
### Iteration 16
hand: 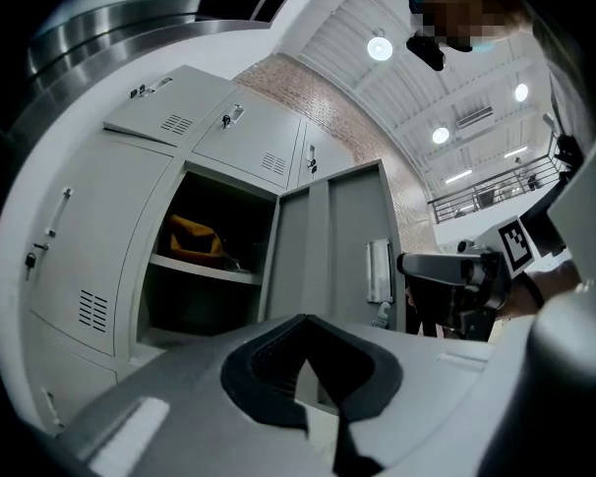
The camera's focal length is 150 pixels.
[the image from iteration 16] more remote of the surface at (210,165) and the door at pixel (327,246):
surface at (210,165)
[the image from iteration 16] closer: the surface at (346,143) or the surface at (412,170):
surface at (346,143)

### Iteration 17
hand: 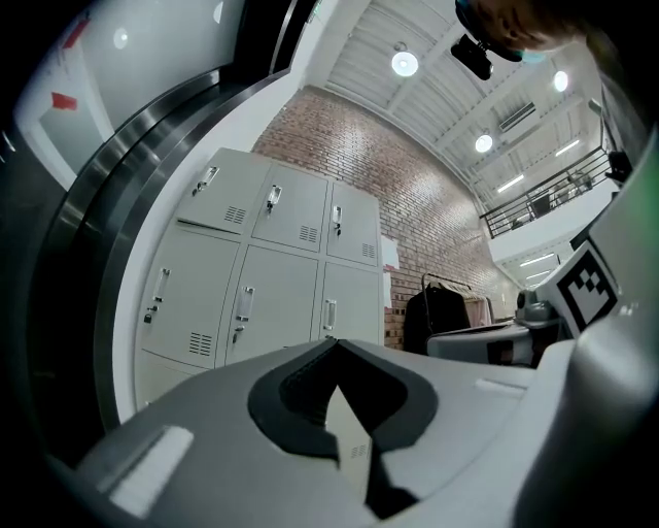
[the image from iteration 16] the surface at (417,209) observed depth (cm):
255
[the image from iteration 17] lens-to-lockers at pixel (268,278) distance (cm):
51
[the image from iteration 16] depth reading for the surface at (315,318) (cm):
10
